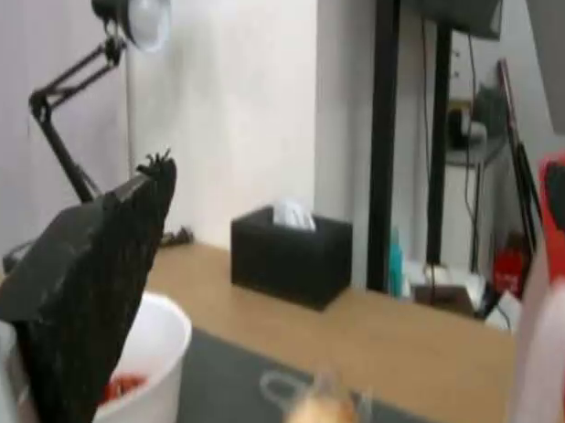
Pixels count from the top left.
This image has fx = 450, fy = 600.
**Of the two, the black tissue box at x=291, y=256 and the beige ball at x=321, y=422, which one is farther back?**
the black tissue box

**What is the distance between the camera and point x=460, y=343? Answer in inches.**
26.9 in

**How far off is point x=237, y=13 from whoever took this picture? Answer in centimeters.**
94.8 cm

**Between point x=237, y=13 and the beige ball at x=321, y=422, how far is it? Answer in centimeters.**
70.2 cm

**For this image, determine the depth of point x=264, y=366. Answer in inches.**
25.5 in

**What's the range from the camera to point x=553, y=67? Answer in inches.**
65.4 in

